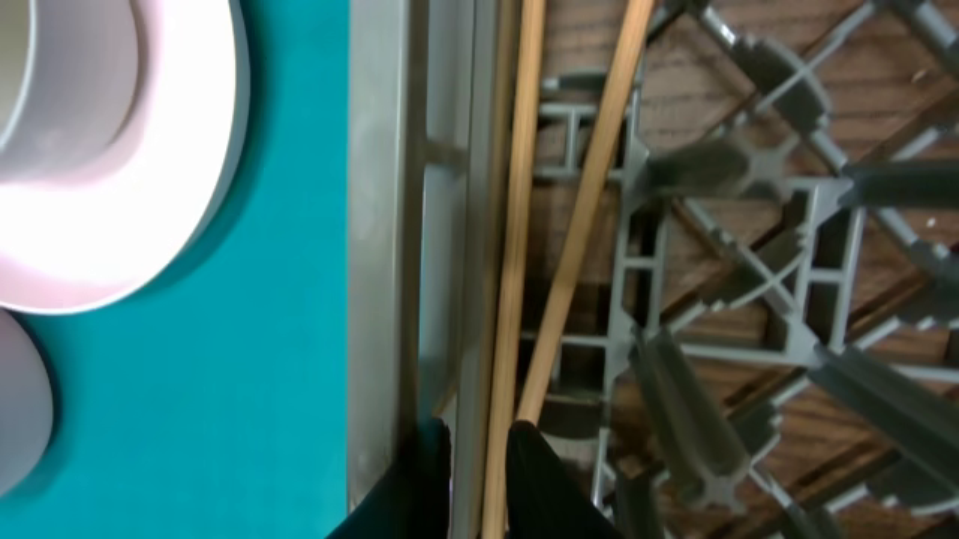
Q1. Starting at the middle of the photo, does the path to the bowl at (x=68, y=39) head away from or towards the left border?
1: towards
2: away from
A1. 1

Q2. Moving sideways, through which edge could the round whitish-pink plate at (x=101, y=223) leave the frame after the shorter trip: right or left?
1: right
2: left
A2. 2

